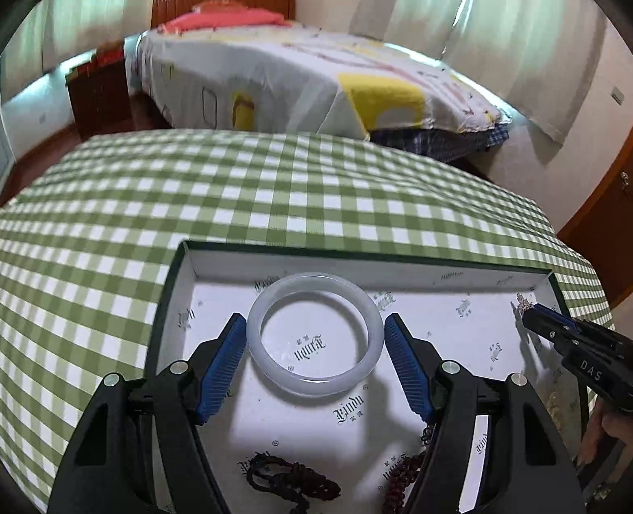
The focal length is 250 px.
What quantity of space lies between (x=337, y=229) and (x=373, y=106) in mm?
243

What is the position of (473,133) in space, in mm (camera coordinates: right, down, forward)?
(568, -447, 698)

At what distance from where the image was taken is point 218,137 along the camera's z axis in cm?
25.3

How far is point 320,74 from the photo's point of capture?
275 millimetres

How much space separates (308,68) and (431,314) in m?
0.343

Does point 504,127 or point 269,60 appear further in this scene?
point 504,127

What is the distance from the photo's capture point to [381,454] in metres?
0.103

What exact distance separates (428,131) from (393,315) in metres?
0.488

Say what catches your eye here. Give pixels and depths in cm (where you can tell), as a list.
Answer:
- white-lined tray (398, 261): 14.5 cm
- white jade bangle (315, 333)
- dark cord bracelet (292, 482)

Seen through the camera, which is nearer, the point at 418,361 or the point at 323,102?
the point at 418,361

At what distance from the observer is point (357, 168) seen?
27.0 cm

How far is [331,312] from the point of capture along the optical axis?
15.0 cm

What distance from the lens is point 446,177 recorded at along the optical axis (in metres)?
0.326

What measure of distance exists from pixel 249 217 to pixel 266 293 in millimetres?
79

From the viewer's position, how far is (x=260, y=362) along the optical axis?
108mm

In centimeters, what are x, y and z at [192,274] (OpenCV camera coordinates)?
(-7.3, 1.0, 13.6)

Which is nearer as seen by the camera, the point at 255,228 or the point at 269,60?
the point at 255,228

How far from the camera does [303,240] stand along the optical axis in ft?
0.597
